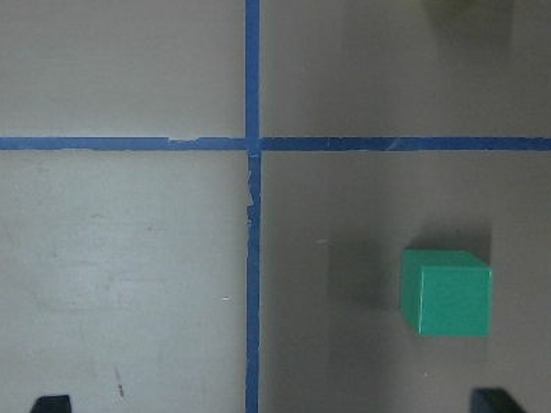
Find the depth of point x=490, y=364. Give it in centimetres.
It's about 52.8 centimetres away.

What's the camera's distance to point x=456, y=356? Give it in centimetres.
52.5 centimetres.

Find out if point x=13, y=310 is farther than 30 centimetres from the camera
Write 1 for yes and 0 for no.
1

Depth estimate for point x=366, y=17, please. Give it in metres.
The camera is 0.472 metres from point x=366, y=17.

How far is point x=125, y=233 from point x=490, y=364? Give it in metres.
Roughly 0.300 metres.

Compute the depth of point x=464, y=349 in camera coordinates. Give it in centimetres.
I'd estimate 52.4 centimetres.

